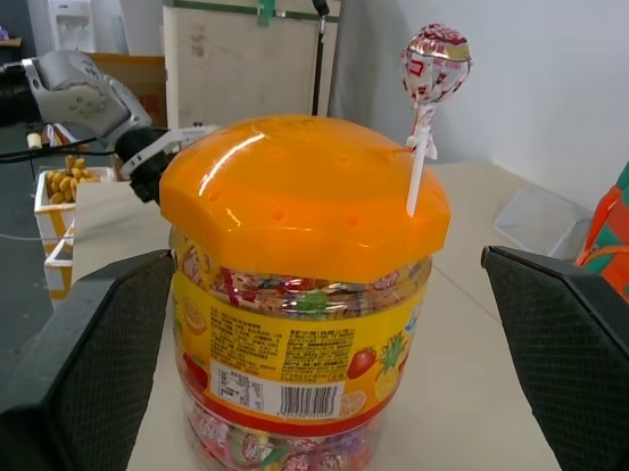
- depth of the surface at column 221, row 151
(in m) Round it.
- Approximately 0.21 meters
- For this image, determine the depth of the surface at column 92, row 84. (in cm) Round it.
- Approximately 39 centimeters
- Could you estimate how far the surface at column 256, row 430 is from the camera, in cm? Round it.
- Approximately 23 centimeters
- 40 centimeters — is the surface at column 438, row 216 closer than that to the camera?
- Yes
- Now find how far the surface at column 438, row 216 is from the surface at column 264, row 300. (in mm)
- Approximately 87 millimeters
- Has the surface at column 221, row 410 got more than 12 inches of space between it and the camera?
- No
